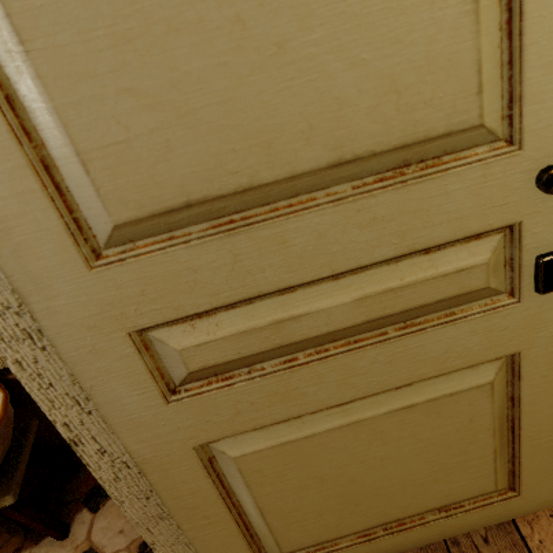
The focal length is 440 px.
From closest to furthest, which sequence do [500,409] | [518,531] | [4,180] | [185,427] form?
1. [4,180]
2. [185,427]
3. [500,409]
4. [518,531]

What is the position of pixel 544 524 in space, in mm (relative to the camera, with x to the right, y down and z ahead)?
(874, 800, 1417)

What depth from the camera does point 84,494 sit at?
6.81 feet

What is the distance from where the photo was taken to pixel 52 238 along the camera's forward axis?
2.62 ft

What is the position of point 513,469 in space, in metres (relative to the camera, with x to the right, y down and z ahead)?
(0.73, 0.58, 1.32)

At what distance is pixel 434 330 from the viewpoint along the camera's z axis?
3.22ft

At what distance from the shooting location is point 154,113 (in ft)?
2.29

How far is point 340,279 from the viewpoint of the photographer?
915mm

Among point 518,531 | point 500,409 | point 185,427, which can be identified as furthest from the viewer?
point 518,531

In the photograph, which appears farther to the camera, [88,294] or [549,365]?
[549,365]

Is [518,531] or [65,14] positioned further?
[518,531]

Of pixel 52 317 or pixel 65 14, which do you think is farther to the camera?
pixel 52 317

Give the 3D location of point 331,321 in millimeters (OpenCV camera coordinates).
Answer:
(122, 94, 946)

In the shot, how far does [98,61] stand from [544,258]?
91 cm

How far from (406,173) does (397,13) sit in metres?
0.27

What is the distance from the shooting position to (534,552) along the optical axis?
137 centimetres

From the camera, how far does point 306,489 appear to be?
1239 millimetres

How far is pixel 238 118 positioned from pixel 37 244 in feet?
1.36

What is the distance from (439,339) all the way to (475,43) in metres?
0.62

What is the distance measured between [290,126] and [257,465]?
2.82 feet

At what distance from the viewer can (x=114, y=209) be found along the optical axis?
2.55ft

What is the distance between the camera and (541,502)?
1401mm

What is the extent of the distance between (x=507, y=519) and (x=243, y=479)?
91 cm
